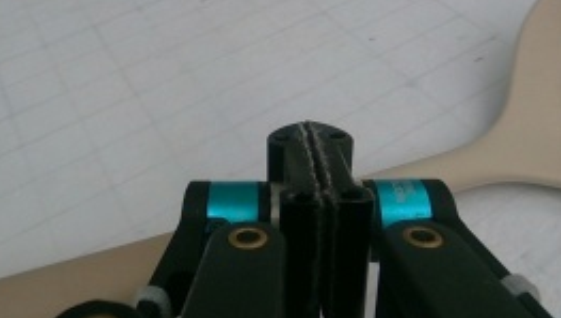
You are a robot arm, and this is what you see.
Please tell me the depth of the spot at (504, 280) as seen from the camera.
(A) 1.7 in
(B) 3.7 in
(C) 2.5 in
C

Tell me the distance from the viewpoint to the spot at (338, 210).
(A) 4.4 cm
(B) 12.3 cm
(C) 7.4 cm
C

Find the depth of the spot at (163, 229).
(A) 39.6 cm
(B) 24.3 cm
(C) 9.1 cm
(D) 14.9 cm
D

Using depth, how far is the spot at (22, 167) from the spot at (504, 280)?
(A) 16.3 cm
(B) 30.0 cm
A

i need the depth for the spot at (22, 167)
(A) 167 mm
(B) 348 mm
A

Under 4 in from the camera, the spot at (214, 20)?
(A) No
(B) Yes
A

